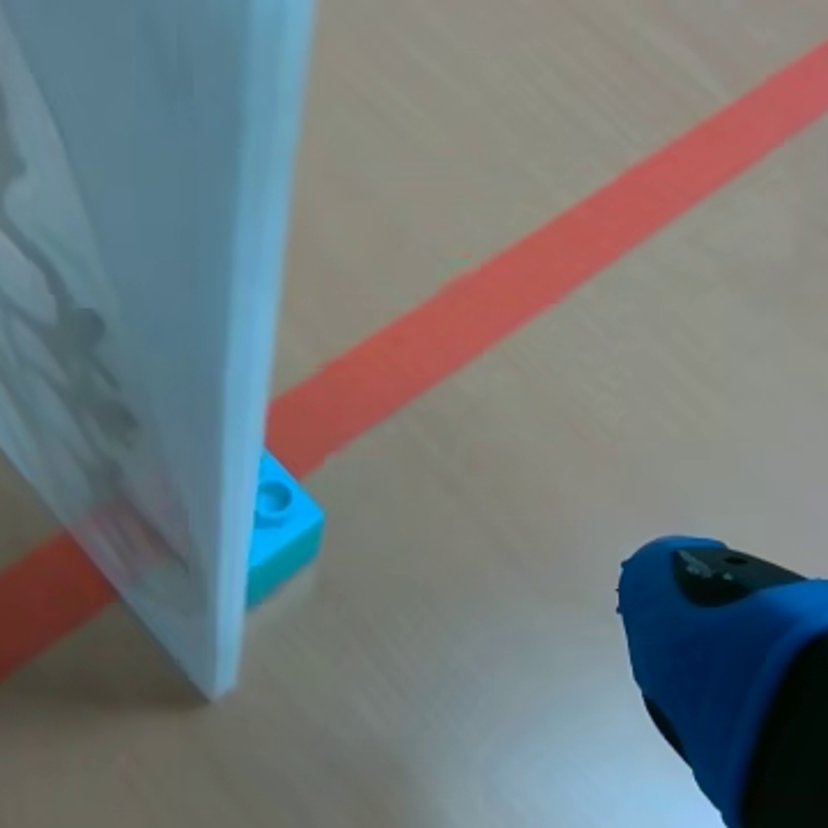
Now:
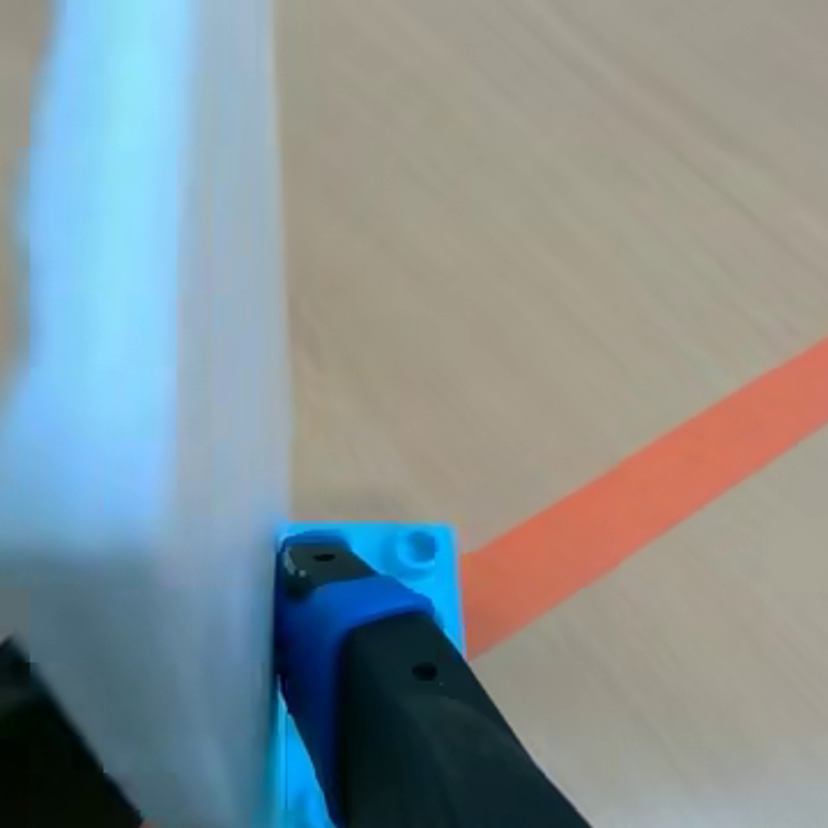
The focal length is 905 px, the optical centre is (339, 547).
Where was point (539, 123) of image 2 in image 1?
out of view
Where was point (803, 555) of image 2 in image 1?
[632, 349]
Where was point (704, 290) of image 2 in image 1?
[546, 110]
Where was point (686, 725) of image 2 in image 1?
[514, 507]
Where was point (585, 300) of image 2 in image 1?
[427, 129]
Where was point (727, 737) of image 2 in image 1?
[553, 514]
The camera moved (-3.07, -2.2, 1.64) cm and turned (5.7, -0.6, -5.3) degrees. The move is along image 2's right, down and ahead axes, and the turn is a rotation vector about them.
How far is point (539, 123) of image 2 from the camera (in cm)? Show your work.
Same point in image 1: out of view, so can't triangulate
Depth ≈ 28.9 cm
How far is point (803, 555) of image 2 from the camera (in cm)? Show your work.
Same point in image 1: (632, 349)
Lens distortion: small
Without the rotation = (632, 349) rotated by (-5.7, 0.6, 5.3) degrees = (651, 469)
Disparity in x = 651 − 803 = -152 px
Pixels from centre = 651 − 339 = 312 px
Depth = (focal length × move right − pixels from centre × move ahead) / disparity = (905 × (-3.07) − 312 × 1.64) / (-152) = (-2778.35 − 511.68) / (-152) = -3290.03 / (-152) = 21.6 cm
